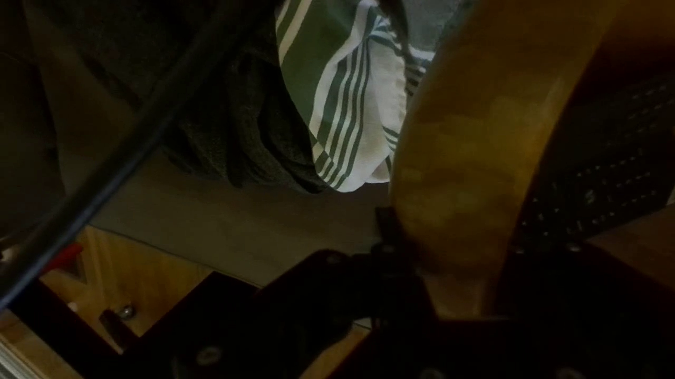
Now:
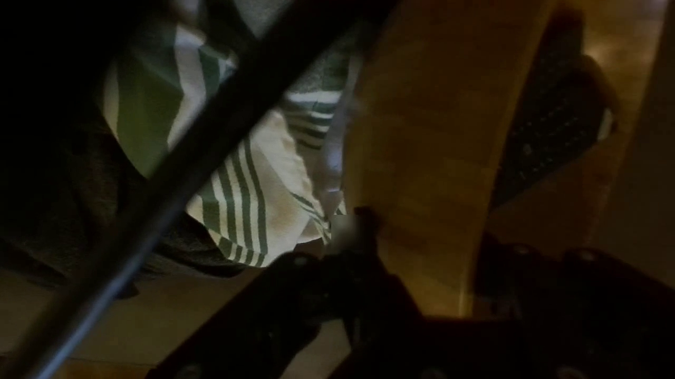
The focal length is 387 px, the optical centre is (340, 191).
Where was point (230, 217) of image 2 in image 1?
[335, 136]
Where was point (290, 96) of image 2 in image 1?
[411, 50]
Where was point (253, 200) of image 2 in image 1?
[356, 126]
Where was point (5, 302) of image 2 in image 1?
[126, 185]
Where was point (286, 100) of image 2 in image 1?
[408, 52]
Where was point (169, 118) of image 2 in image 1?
[332, 50]
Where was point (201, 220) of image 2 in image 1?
[315, 133]
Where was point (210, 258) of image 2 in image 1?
[304, 171]
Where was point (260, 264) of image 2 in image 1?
[338, 187]
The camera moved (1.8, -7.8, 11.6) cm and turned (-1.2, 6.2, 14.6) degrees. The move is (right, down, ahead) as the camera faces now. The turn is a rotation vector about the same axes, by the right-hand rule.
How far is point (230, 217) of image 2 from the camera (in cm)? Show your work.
In image 1: (335, 136)
Lens distortion: small
With the camera's turn undone = (335, 136) rotated by (1.2, -6.2, -14.6) degrees = (278, 136)
Parallax in y = 136 - 217 = -81 px
Pixels from centre = 136 - 191 = -55 px
Depth = (focal length * move down - pixels from centre * move ahead) / parallax = (387 * (-7.8) - (-55) * 11.6) / (-81) = (-3018.6 - (-638)) / (-81) = -2380.6 / (-81) = 29.4 cm
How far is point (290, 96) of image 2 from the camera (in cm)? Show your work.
In image 1: (411, 50)
Lens distortion: small
With the camera's turn undone = (411, 50) rotated by (1.2, -6.2, -14.6) degrees = (331, 34)
Parallax in y = 34 - 96 = -62 px
Pixels from centre = 34 - 191 = -157 px
Depth = (focal length * move down - pixels from centre * move ahead) / parallax = (387 * (-7.8) - (-157) * 11.6) / (-62) = (-3018.6 - (-1821.2)) / (-62) = -1197.4 / (-62) = 19.3 cm
